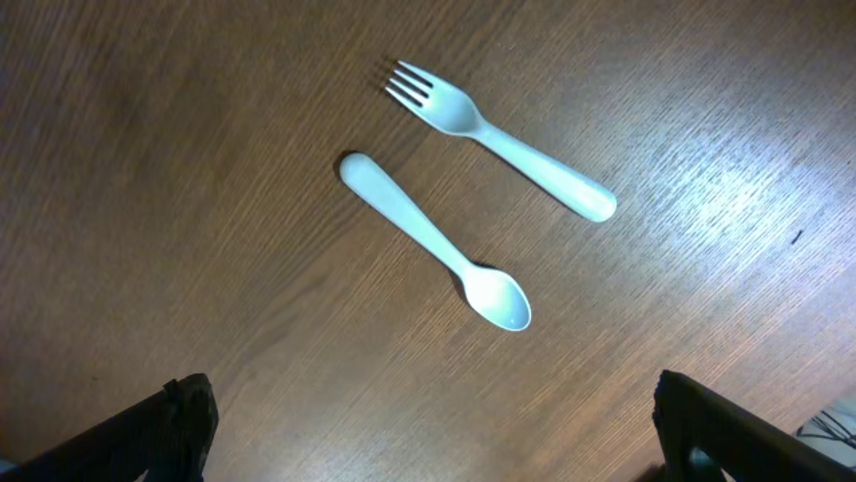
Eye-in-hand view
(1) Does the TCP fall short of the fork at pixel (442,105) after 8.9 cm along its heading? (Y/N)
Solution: Y
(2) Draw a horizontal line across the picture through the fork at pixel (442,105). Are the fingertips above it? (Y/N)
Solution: N
